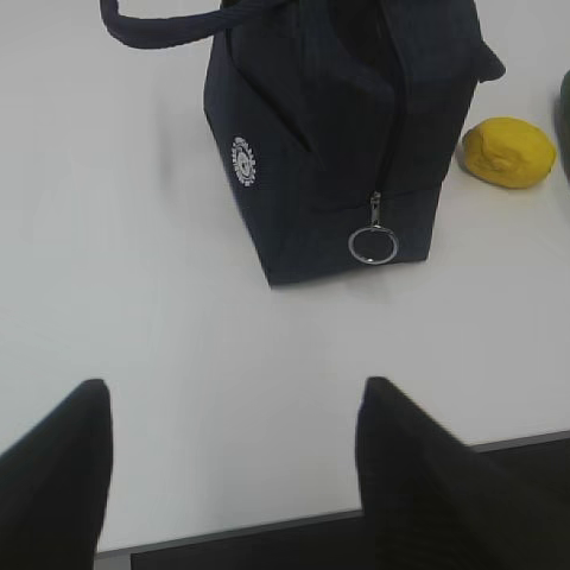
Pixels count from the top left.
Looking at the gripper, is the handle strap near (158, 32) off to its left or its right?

The handle strap near (158, 32)? left.

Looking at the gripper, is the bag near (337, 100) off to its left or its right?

The bag near (337, 100)? right.

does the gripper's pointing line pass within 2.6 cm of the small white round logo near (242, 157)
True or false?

true

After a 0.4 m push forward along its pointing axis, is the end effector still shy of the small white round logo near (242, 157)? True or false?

false

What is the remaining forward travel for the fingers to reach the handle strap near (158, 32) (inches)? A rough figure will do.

That'd be 10 in.

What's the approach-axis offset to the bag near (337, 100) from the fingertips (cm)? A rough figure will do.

The bag near (337, 100): 22 cm.

